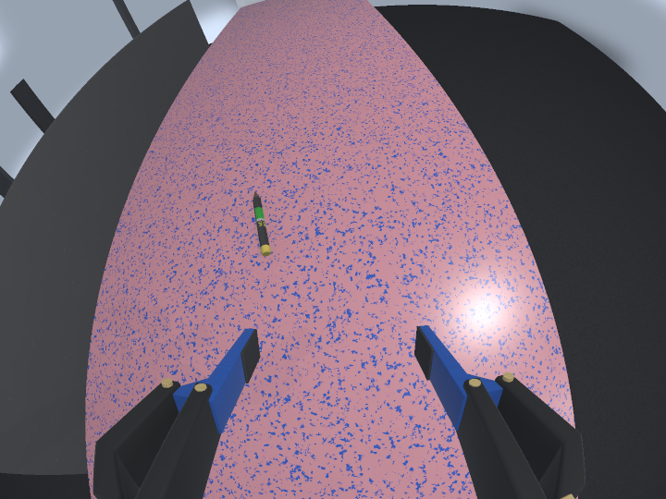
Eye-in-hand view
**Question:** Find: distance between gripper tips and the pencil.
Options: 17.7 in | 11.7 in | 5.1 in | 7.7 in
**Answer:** 7.7 in

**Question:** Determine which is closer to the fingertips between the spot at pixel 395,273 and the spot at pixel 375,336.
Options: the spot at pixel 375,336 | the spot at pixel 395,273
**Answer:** the spot at pixel 375,336

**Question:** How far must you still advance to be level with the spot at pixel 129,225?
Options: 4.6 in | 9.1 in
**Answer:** 9.1 in

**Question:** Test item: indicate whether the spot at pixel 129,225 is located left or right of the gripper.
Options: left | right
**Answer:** left

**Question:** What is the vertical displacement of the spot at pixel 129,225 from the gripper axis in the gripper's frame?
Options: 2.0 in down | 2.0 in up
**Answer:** 2.0 in up

